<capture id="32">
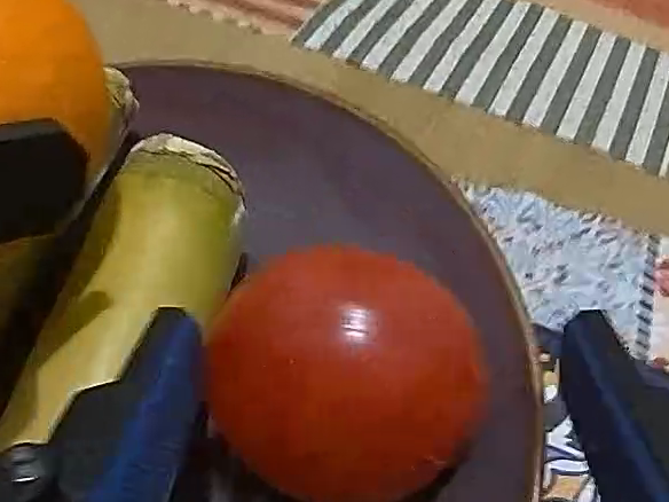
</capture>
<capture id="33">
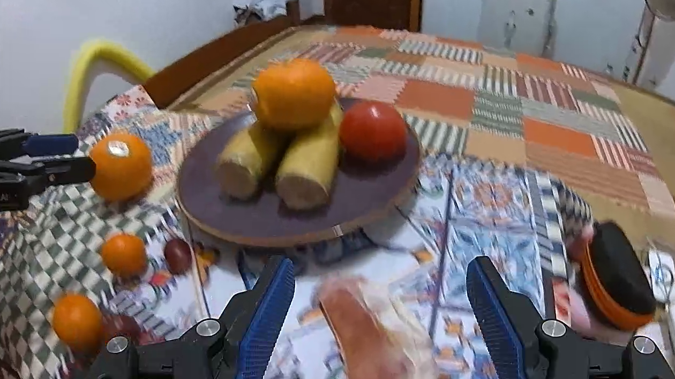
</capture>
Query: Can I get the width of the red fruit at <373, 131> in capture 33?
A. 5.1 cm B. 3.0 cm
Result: A.
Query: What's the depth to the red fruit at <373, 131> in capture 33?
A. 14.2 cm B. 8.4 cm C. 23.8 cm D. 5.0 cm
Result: C.
